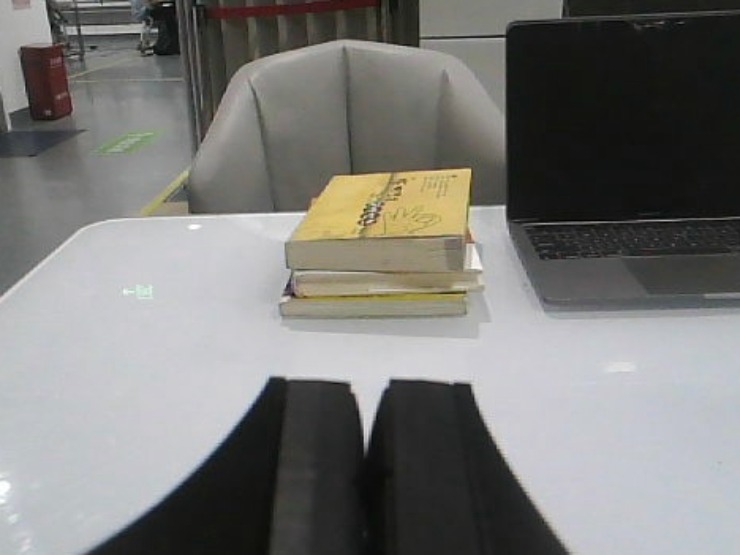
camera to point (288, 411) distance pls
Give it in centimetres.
About 10.5 cm.
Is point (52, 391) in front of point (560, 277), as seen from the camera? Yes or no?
Yes.
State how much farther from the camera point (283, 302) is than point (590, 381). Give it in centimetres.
About 10.9 cm.
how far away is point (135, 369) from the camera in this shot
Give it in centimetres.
About 56.6 cm.
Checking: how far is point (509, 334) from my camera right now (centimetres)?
About 59.3 cm.
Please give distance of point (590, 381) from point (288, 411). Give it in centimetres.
About 44.9 cm.
